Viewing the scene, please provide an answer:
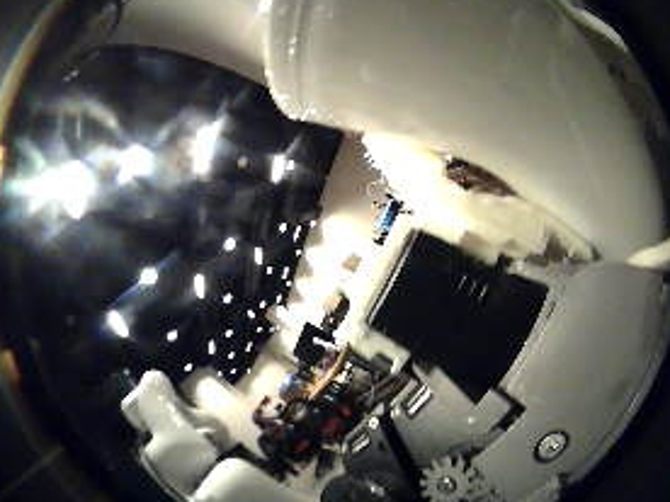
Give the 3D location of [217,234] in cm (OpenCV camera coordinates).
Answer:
(-260.0, -33.0, 366.2)

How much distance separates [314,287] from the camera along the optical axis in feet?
23.54

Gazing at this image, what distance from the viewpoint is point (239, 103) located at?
2.52m

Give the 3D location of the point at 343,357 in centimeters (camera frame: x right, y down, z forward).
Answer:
(6.1, 93.8, 149.1)

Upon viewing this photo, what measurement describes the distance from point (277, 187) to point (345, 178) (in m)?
2.79

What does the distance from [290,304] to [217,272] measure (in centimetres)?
408.1

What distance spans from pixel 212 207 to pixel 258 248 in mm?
1958

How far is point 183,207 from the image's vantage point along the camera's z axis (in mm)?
2675

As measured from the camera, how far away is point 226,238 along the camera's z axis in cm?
396.0

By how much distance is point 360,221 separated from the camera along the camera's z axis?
6312 mm

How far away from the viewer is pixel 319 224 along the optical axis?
23.051ft

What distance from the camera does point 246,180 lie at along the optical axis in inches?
145.83

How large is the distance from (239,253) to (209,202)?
166.7 cm

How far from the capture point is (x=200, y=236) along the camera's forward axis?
3.28m

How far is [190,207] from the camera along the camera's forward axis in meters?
2.81

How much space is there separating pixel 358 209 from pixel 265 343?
6929mm

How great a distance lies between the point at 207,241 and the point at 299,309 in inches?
193.23

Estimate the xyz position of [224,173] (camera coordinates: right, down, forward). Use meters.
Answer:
(-2.214, -1.484, 3.136)
